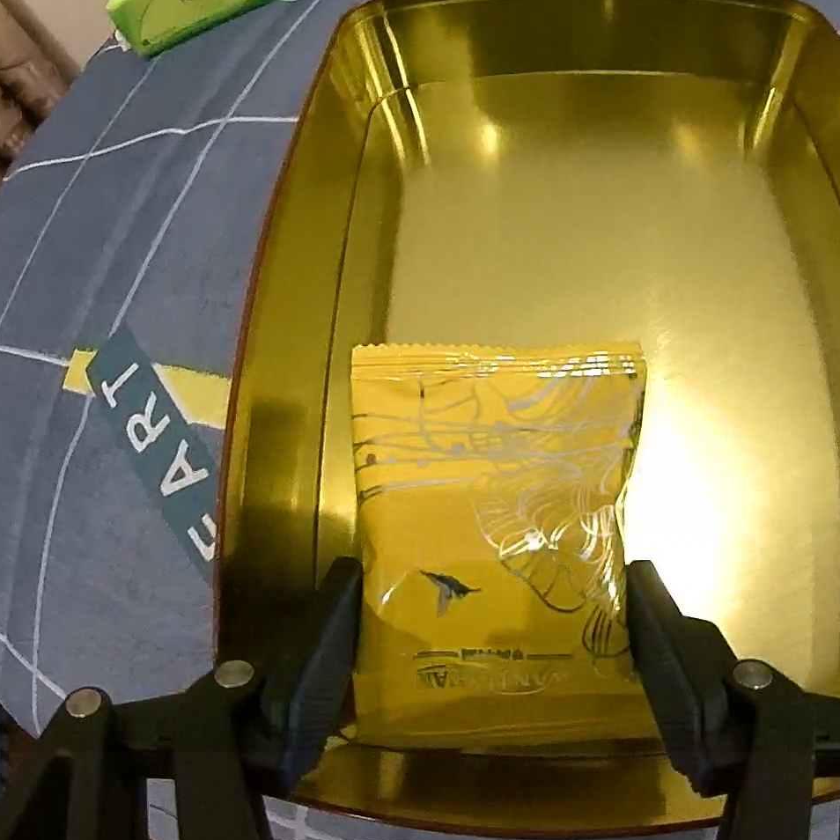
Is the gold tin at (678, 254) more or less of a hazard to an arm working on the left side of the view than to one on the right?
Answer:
less
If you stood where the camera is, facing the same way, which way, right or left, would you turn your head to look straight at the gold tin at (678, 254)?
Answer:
right
